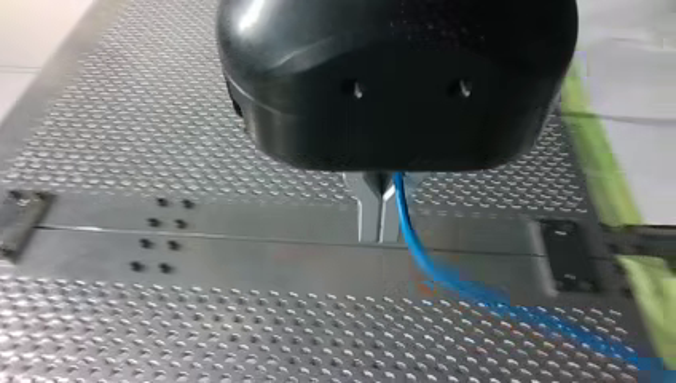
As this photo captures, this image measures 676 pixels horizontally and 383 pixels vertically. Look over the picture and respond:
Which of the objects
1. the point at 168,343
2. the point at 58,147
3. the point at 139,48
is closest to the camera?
the point at 168,343

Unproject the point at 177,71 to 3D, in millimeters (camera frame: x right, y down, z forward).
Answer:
(-255, -209, 748)

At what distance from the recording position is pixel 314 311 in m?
0.494

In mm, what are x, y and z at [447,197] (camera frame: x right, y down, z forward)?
(129, -12, 603)

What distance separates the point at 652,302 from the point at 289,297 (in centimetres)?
38.7

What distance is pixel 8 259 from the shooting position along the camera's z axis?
51.4 cm

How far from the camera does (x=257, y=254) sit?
0.535 metres

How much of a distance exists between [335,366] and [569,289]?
0.873ft

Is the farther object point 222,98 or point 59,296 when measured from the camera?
point 222,98

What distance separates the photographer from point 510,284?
0.527 metres

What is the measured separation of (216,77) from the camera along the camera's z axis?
742 mm

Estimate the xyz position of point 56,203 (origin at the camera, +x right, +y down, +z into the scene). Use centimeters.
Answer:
(-33.5, -0.4, 56.9)

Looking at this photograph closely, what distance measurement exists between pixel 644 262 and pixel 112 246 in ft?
1.957

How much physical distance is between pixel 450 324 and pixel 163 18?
0.709 m

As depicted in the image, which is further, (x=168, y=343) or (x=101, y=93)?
(x=101, y=93)

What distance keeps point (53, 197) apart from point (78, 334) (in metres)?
0.193

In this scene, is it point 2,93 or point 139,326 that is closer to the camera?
point 139,326

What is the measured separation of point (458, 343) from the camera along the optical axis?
0.481 metres

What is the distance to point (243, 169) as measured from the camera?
24.38 inches

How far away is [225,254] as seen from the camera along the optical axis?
53.3cm

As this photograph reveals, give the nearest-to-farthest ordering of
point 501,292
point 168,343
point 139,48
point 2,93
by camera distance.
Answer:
point 168,343, point 501,292, point 2,93, point 139,48

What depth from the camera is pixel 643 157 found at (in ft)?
2.195

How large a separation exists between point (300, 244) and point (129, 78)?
403 millimetres
